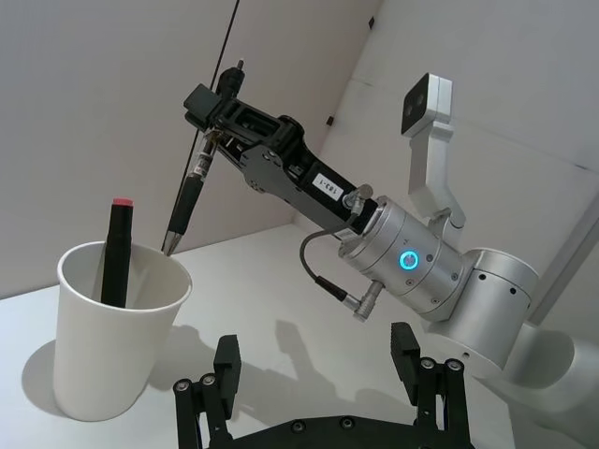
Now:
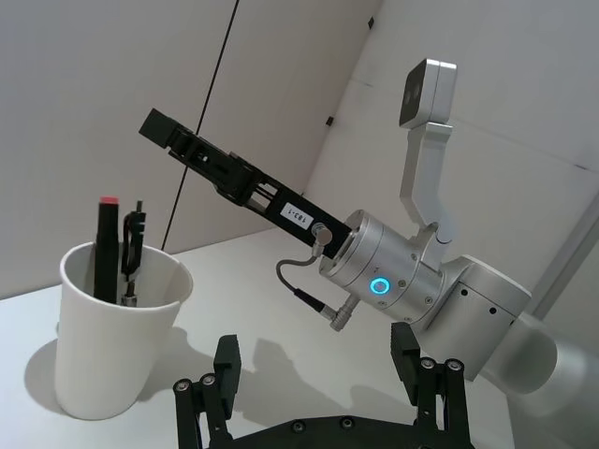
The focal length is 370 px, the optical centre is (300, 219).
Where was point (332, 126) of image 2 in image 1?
[333, 126]
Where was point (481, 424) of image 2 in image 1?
[481, 425]
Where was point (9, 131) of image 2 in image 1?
[8, 131]
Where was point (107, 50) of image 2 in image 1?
[106, 50]
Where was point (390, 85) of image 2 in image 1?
[391, 85]
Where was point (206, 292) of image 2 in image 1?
[206, 292]
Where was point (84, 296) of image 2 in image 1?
[82, 297]
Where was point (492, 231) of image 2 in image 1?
[493, 231]
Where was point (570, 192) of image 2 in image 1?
[571, 192]
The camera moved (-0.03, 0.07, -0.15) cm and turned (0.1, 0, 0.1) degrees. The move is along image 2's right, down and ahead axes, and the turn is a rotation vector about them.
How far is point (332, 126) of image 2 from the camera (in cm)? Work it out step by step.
Match in image 1: (333, 126)
Lens distortion: small
With the camera's turn undone = (333, 126) rotated by (-0.1, 0, -0.1) degrees = (333, 127)
Parallax in x = 333 - 332 = 1 px, too small to triangulate
Depth by eye ≈ 79.2 cm
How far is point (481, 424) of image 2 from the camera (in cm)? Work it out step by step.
Match in image 1: (481, 425)
Lens distortion: small
With the camera's turn undone = (481, 425) rotated by (-0.1, 0, -0.1) degrees = (482, 426)
Parallax in y = 426 - 424 = 2 px, too small to triangulate
Depth by eye ≈ 44.6 cm
